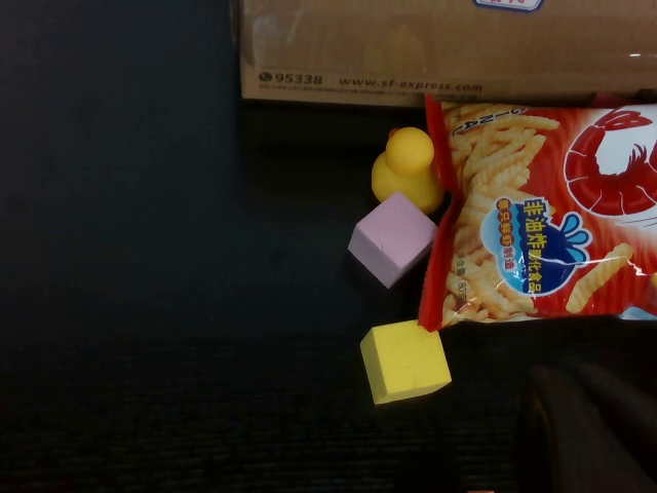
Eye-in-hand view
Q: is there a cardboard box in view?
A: yes, there is.
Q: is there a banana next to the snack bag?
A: no, there's no banana there.
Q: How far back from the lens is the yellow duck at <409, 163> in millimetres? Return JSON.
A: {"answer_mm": 366}
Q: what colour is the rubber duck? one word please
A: yellow
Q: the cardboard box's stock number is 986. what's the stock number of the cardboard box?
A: it's 986
